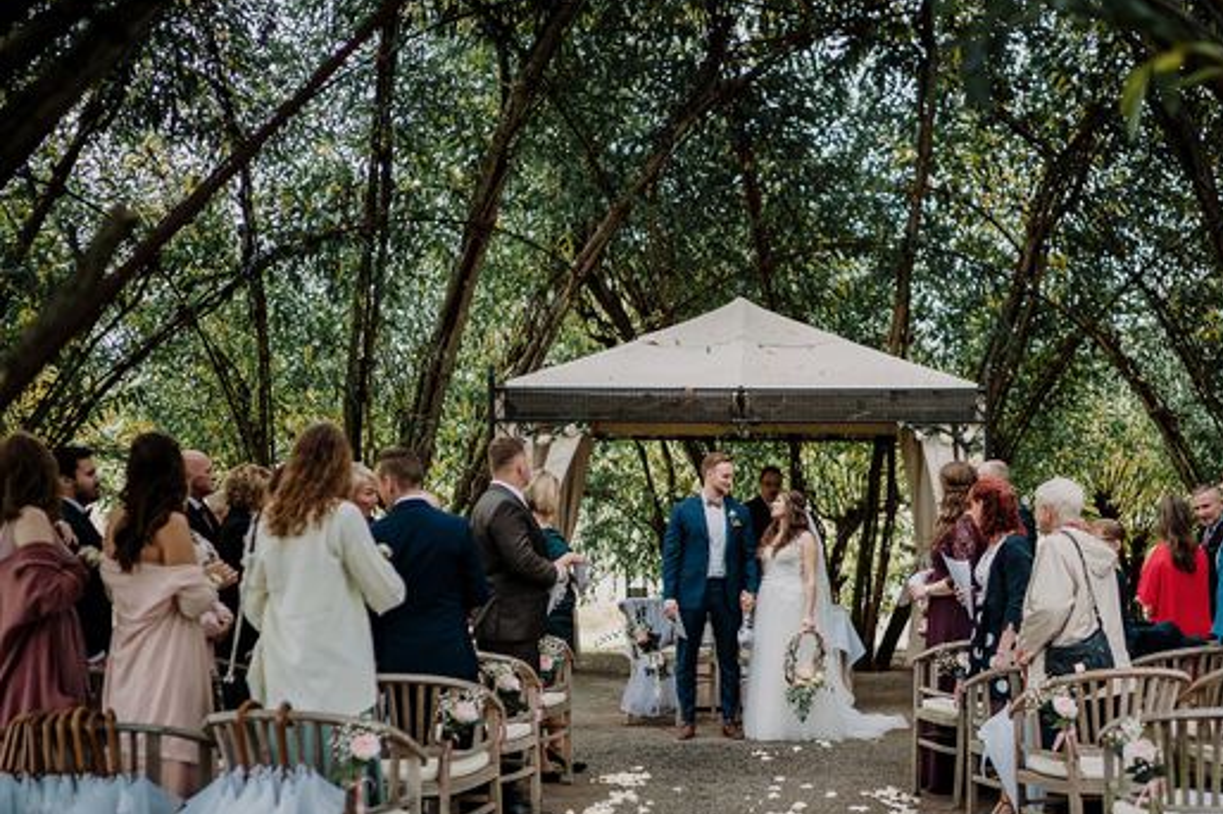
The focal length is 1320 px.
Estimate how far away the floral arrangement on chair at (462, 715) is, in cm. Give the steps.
Opposite edges: (461, 689), (461, 750)
True size: about 22.0 cm
Size in pixels = 750 - 689 = 61 px
Distance = focal length * true size / size in pixels = 1320 * 22.0 / 61 = 476.1 cm
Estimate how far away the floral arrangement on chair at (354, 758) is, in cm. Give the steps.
Opposite edges: (356, 723), (356, 783)
True size: about 17.7 cm
Size in pixels = 783 - 723 = 60 px
Distance = focal length * true size / size in pixels = 1320 * 17.7 / 60 = 389.4 cm
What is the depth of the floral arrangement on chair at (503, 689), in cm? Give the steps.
Opposite edges: (488, 660), (521, 712)
True size: about 26.9 cm
Size in pixels = sqrt((521 - 488)^2 + (712 - 660)^2) = 62 px
Distance = focal length * true size / size in pixels = 1320 * 26.9 / 62 = 572.7 cm
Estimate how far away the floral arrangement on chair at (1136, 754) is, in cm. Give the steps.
Opposite edges: (1119, 719), (1153, 794)
True size: about 25.8 cm
Size in pixels = sqrt((1153 - 1119)^2 + (794 - 719)^2) = 82 px
Distance = focal length * true size / size in pixels = 1320 * 25.8 / 82 = 415.3 cm
